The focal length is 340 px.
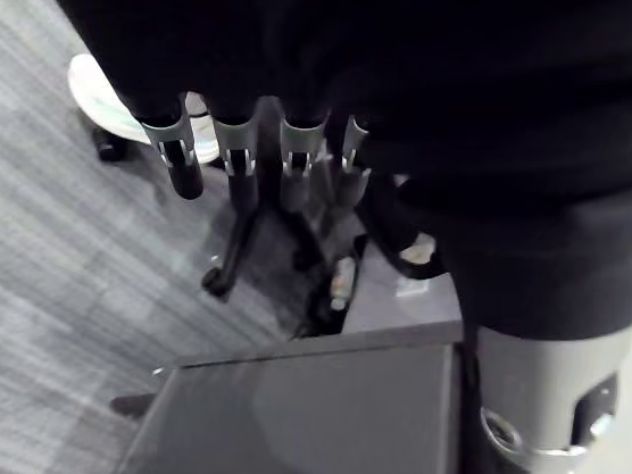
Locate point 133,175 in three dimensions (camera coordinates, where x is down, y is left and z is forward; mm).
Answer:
(-121, 365, 686)

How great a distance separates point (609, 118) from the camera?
0.139 feet

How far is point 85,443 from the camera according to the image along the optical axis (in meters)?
0.514

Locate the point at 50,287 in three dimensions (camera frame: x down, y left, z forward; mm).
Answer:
(80, 425, 540)

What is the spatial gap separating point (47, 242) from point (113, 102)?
0.834 feet

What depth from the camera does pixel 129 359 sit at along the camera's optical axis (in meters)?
0.589

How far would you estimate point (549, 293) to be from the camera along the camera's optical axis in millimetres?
62

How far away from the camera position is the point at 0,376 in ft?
1.540

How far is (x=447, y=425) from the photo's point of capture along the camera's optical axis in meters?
0.157

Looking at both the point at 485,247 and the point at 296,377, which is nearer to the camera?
the point at 485,247

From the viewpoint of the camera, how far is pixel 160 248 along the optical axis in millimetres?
684

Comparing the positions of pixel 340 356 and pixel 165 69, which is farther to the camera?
pixel 340 356

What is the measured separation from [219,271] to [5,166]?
1.280 feet

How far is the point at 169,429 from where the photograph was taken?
0.323 m

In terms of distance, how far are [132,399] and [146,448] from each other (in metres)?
0.234

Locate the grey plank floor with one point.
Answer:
[30,254]

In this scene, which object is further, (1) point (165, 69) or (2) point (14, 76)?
(2) point (14, 76)

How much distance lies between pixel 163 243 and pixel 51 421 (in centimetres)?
33.7
